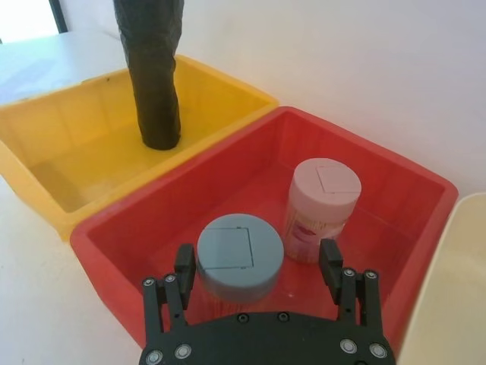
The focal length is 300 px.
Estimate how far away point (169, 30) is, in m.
0.271
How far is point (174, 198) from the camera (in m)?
0.245
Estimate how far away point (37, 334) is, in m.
0.212
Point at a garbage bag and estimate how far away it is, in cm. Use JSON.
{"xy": [154, 73], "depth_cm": 29.5}
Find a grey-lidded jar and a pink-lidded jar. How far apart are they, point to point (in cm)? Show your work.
Grey-lidded jar: pixel (240, 255), depth ≈ 16.2 cm
Pink-lidded jar: pixel (323, 199), depth ≈ 21.2 cm
Gap across the image ≈ 6.5 cm
Depth gap = 21.2 - 16.2 = 5.0 cm
Total distance = √(gap across the image² + depth gap²) = √(6.5² + 5.0²) = 8.2 cm
